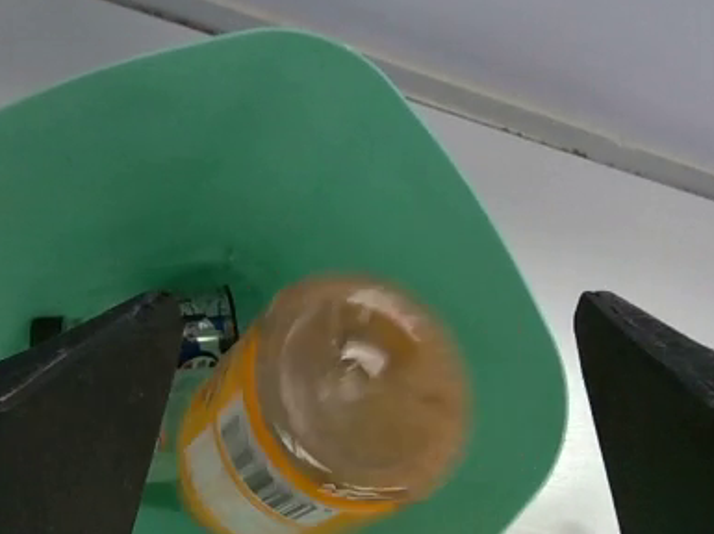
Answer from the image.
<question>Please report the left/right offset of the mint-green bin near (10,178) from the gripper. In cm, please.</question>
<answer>13.9cm to the left</answer>
